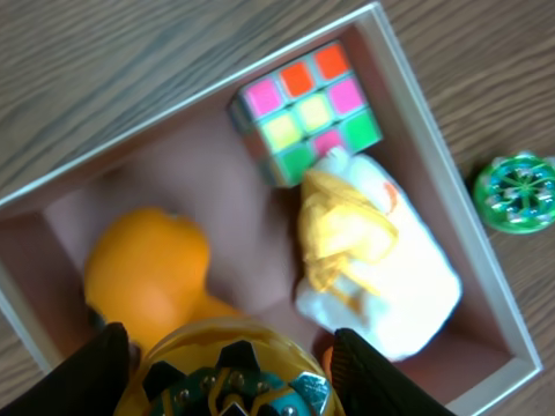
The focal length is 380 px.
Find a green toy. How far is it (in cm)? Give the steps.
Position in the image: (524, 188)
Endpoints: (518, 233), (530, 153)
Apparent span = √((530 − 518)² + (233 − 153)²) = 81 px
Real span ≈ 5.3 cm
Depth = focal length × real span / apparent span = 380 × 5.3 / 81 = 24.9 cm
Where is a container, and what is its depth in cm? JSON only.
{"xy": [177, 166], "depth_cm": 23.6}
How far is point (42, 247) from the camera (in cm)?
19.6
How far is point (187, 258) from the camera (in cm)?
18.9
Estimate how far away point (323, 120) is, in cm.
18.9
